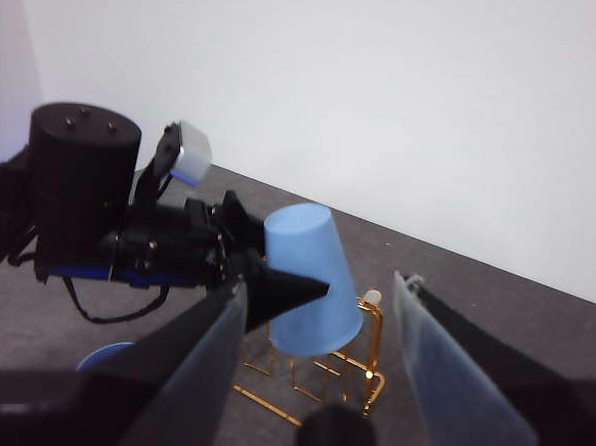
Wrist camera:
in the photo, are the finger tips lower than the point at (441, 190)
Yes
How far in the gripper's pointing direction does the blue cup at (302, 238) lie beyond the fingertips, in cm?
19.3 cm
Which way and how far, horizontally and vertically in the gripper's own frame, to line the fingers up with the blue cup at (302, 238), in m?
Left: 0.020 m / down: 0.074 m
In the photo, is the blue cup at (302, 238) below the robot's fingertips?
No
